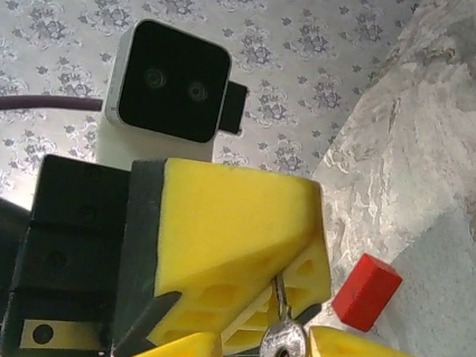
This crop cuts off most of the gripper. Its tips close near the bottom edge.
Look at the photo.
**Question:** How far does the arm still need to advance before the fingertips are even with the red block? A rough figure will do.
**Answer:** The along-axis distance from the fingertips to the red block works out to 23 cm.

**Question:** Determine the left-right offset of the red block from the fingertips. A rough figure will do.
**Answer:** With respect to the gripper tips, the lateral displacement of the red block is 10 cm right.

